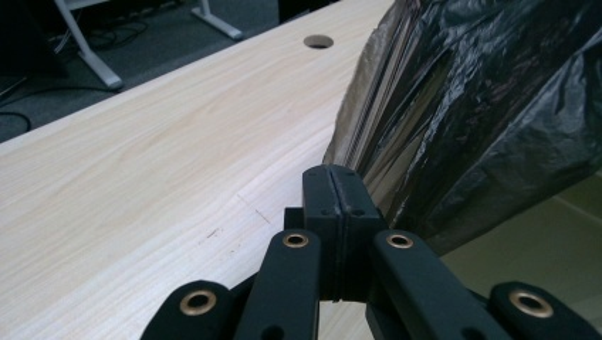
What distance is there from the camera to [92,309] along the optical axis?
0.233m

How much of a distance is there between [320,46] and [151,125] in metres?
0.288

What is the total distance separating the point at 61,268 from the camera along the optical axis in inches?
9.97

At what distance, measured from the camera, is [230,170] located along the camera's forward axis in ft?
1.063

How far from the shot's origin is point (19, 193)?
0.987ft

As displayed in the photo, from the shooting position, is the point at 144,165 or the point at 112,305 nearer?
the point at 112,305

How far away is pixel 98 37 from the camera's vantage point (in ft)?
6.023

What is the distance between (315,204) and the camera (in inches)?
3.46

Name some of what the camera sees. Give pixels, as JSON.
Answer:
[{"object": "bag", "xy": [490, 106]}]

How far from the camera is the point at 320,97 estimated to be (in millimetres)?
408

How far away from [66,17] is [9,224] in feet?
5.698

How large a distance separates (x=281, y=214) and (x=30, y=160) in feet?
0.918

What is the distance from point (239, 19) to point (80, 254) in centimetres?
205.8

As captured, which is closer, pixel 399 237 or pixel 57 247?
pixel 399 237

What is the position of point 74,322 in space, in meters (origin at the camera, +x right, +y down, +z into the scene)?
(-0.168, 0.113, 0.227)

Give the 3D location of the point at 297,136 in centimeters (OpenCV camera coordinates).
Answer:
(-0.4, -3.9, 36.0)

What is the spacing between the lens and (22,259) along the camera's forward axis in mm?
258

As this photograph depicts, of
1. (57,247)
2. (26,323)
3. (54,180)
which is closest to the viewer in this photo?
(26,323)
